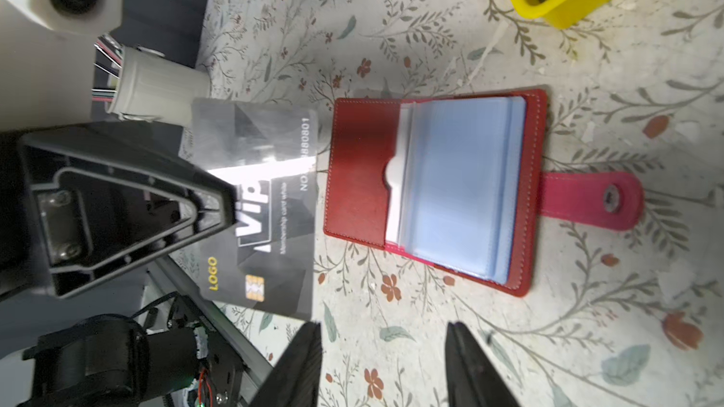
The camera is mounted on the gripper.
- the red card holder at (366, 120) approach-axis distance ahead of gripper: 168 millimeters.
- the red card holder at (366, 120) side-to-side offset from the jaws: Left 17 millimeters.
